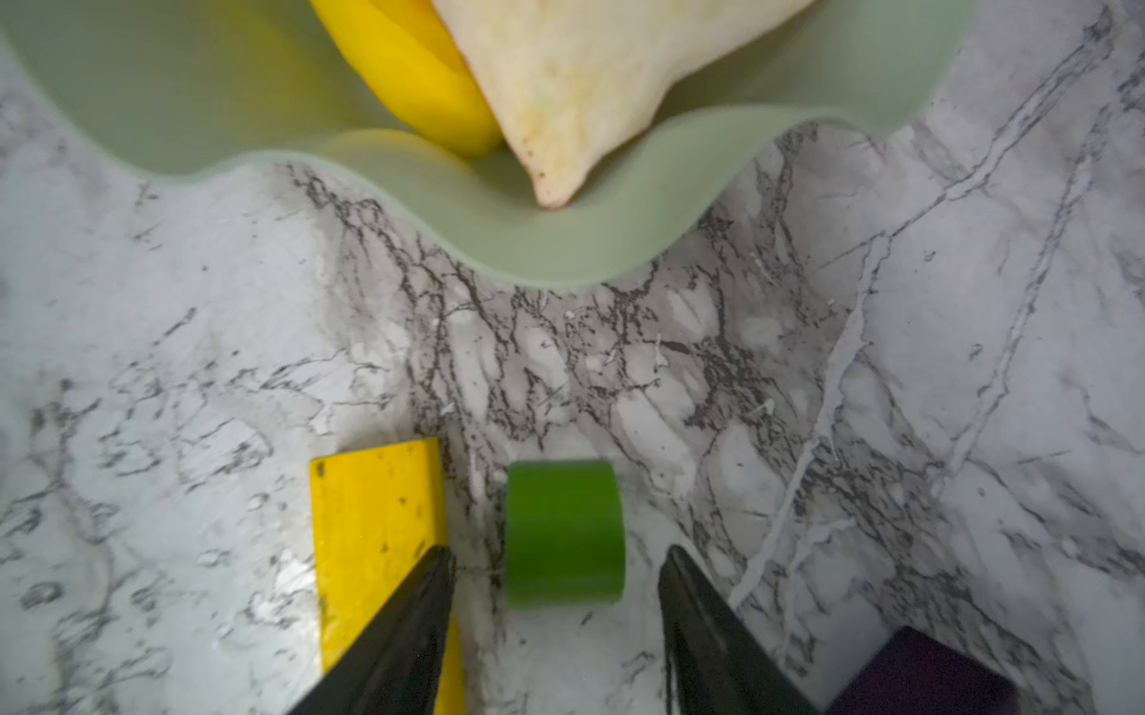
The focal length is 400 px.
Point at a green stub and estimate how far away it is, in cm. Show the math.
Position in the image: (562, 502)
Opposite edges: (506, 534), (623, 531)
Size in the image = sqrt((623 - 506)^2 + (534 - 531)^2) = 117 px
True size: about 3.0 cm
Depth = focal length * true size / size in the image = 400 * 3.0 / 117 = 10.3 cm
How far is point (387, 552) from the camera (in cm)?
9.8
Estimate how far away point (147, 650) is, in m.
0.10
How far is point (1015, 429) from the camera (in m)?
0.13
